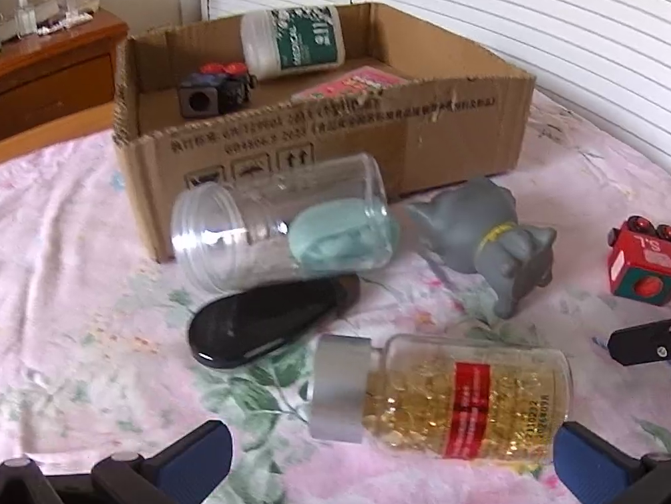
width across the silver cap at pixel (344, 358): 0.7 inches
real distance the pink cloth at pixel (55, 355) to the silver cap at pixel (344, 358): 6.0 inches
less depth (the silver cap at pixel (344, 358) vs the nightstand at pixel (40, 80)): the silver cap
